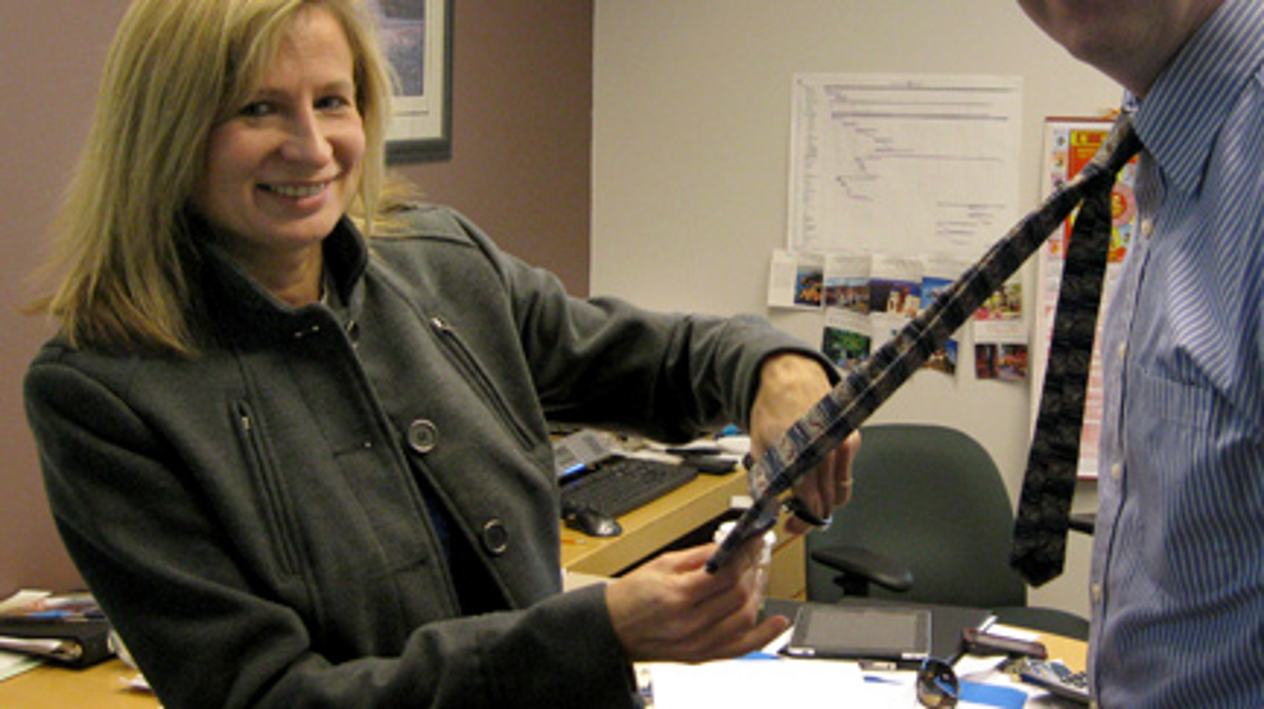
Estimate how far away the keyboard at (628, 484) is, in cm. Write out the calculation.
Endpoints: (566, 512), (673, 462)
Physical size ≈ 27.8 cm
Apparent size = √((673 - 566)² + (512 - 462)²) = 118 px
Focal length ≈ 1420 px
Depth = focal length × physical size / apparent size = 1420 × 27.8 / 118 = 334.5 cm
